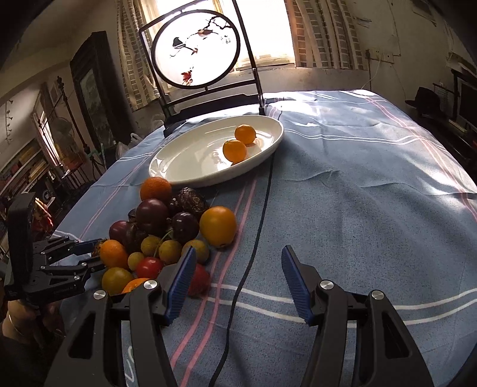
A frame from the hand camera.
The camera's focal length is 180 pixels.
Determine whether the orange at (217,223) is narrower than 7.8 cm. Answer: yes
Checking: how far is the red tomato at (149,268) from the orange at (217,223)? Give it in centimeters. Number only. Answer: 7.9
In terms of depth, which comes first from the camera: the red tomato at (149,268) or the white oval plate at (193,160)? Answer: red tomato
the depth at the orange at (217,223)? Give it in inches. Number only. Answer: 6.5
